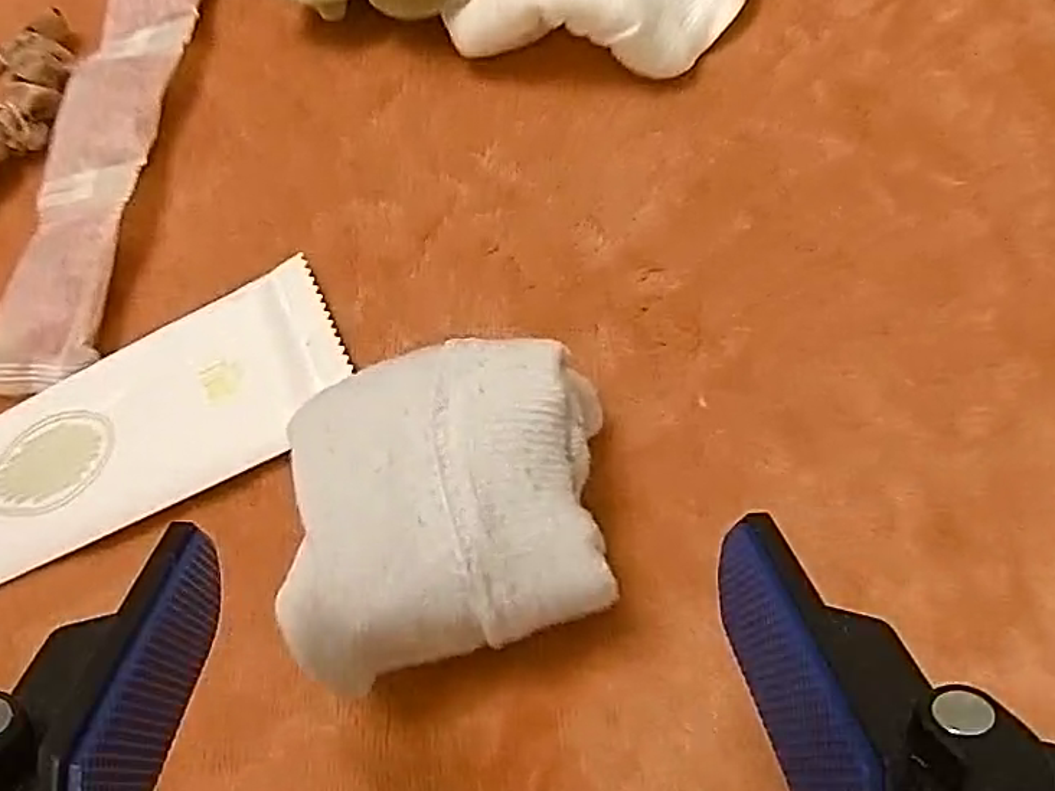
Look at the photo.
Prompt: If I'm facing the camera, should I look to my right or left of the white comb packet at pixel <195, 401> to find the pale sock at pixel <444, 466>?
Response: Left

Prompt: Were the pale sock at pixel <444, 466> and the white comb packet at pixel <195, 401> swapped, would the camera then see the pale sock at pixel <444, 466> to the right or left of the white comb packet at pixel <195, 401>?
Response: Left

